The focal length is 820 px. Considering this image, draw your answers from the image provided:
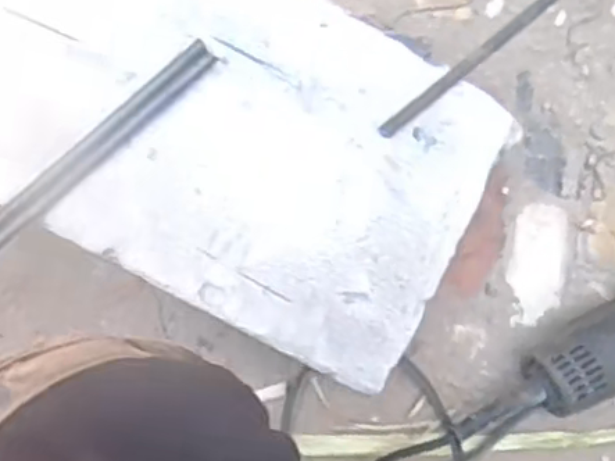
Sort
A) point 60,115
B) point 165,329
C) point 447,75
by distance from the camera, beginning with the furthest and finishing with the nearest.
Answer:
point 165,329
point 447,75
point 60,115

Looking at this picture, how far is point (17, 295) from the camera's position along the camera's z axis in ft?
1.806

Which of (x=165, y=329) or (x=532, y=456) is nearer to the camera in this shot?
(x=165, y=329)

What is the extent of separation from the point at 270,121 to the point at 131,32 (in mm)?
96

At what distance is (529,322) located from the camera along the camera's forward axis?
0.640m

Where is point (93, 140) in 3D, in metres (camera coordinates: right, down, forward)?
(-0.124, -0.052, 0.463)

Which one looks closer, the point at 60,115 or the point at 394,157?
the point at 60,115

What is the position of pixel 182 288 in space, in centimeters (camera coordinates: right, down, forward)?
(-7.5, 3.4, 48.1)

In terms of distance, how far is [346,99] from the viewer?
0.501 meters

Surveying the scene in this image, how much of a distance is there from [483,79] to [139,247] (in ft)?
0.972

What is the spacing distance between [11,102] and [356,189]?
0.694 feet

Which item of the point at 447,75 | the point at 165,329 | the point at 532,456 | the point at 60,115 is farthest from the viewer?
the point at 532,456

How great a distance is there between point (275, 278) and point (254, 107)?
0.102m

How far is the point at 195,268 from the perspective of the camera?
1.582ft

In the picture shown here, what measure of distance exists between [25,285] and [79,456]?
1.238 feet

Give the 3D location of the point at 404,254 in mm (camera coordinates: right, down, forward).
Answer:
(58, 15, 513)

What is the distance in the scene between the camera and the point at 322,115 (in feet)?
1.635

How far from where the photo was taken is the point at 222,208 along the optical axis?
48.4 centimetres

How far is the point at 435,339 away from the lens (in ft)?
2.032

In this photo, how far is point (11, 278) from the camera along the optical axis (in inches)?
21.60

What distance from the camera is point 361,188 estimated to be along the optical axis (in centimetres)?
50.7

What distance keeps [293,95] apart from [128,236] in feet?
0.425
